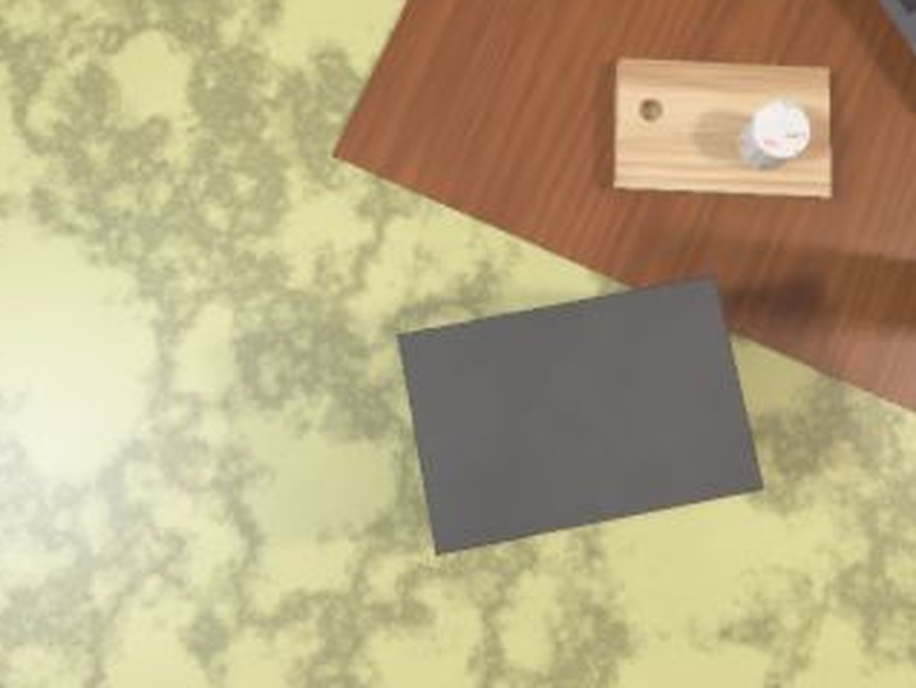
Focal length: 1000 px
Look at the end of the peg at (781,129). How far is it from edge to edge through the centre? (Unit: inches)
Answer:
0.8 in
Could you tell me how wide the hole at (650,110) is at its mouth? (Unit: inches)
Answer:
0.4 in
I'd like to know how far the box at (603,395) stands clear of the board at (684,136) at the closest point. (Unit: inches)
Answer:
1.6 in
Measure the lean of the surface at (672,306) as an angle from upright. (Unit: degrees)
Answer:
90 degrees
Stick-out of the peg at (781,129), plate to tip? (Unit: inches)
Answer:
0.8 in
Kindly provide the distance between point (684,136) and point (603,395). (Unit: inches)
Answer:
4.8 in
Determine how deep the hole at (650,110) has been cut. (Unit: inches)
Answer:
0.3 in
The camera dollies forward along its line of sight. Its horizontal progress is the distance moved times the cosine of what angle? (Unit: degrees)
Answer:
86 degrees
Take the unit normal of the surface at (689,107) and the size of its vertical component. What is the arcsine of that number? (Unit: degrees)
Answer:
90 degrees
